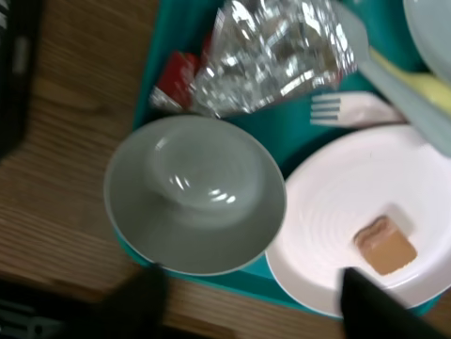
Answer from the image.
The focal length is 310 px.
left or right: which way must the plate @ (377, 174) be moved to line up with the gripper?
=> left
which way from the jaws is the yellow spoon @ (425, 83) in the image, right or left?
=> right
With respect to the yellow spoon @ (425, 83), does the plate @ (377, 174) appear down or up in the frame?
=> down
